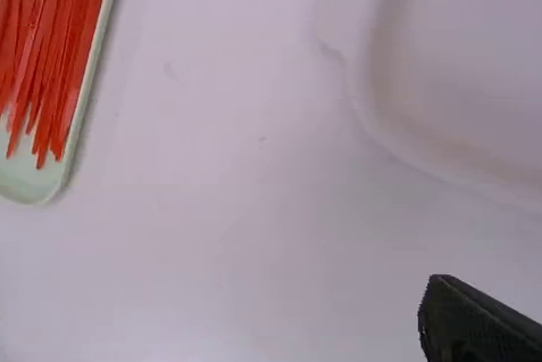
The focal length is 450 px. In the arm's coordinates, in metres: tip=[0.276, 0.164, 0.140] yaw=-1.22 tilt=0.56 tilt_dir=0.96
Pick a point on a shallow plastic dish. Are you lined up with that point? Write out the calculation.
Shallow plastic dish: at (476, 68)
Going straight down, the gripper lands at: (312, 198)
Error right in the image ≈ 0.085 m
Error up in the image ≈ 0.070 m
Image right, in the arm's axes = (cos(yaw), sin(yaw)) = (cos(-1.22), sin(-1.22)) = (0.344, -0.939)
Image up, in the arm's axes = (-sin(yaw), cos(yaw)) = (0.939, 0.344)
Move = error right × image right + error up × image up = 0.085 × (0.344, -0.939) + 0.070 × (0.939, 0.344) = (0.095, -0.056) m
Target = tip + move = (0.276, 0.164) + (0.095, -0.056) = (0.371, 0.108) m
Distance to move = √(0.095² + (-0.056)²) = 0.110 m
Lined up (within 0.02 m)? 0.110 ≥ 0.02, so no
